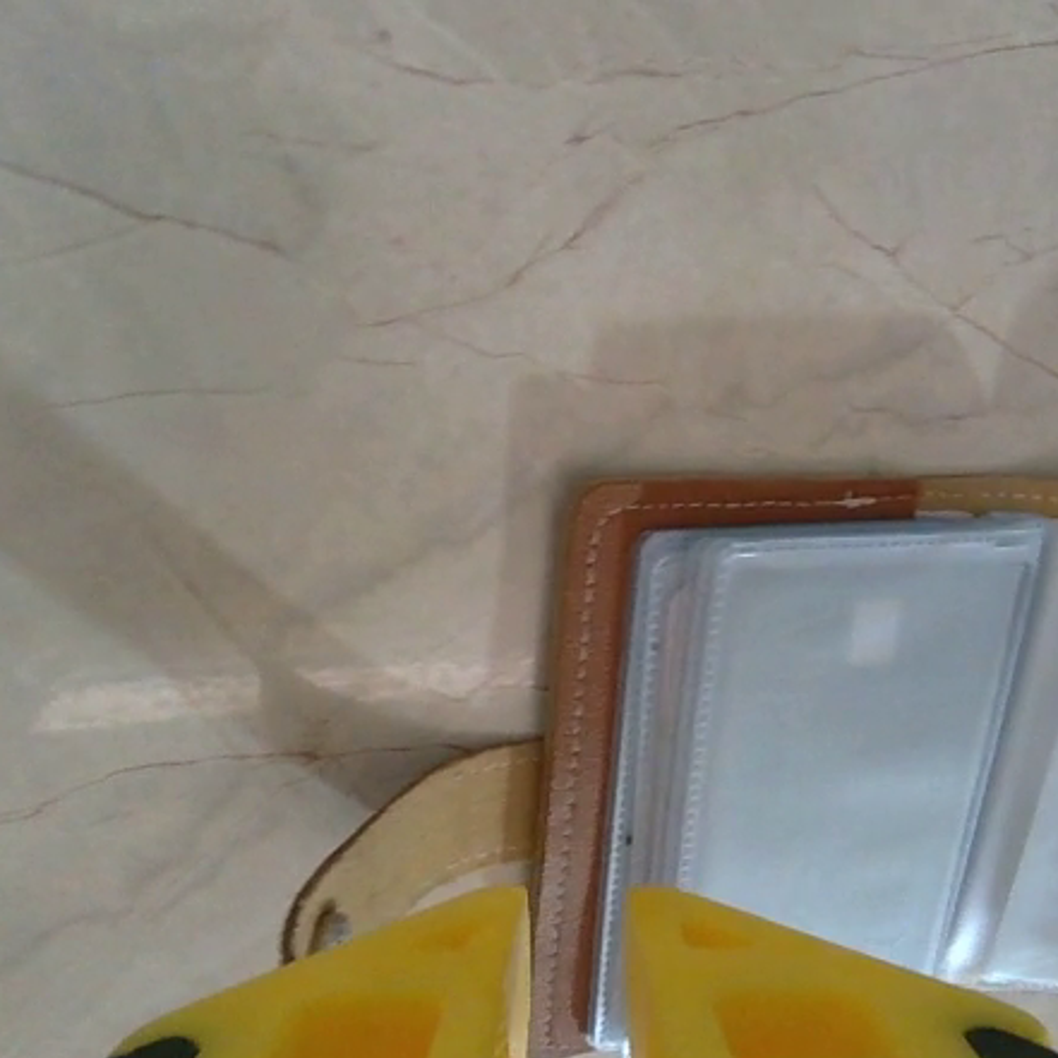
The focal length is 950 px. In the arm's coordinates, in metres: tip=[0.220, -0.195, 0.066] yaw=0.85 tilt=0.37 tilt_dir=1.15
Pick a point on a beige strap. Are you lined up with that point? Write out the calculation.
Beige strap: pixel (464, 821)
Going straight down, the gripper lands at: (452, 710)
Offset right in the picture ≈ 0.000 m
Offset up in the picture ≈ -0.018 m
Picture right, in the arm's axes = (cos(yaw), sin(yaw)) = (cos(0.85), sin(0.85)) = (0.660, 0.751)
Picture up, in the arm's axes = (-sin(yaw), cos(yaw)) = (-0.751, 0.660)
Move = offset right × picture right + offset up × picture up = 0.000 × (0.660, 0.751) + (-0.018) × (-0.751, 0.660) = (0.014, -0.012) m
Goal = tip + move = (0.220, -0.195) + (0.014, -0.012) = (0.234, -0.207) m
Distance to move = √(0.014² + (-0.012)²) = 0.018 m
Lined up (within 0.02 m)? 0.018 < 0.02, so yes
